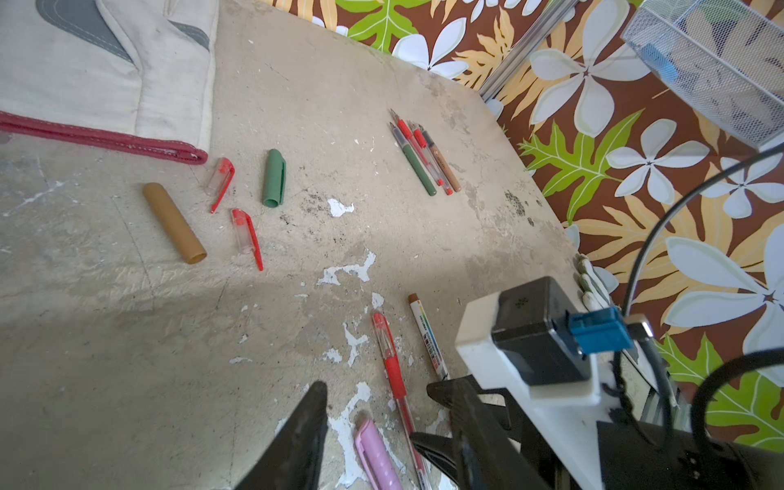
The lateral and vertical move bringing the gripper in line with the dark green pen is 2 cm to the right and 3 cm up.
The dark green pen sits 40 cm from the camera.
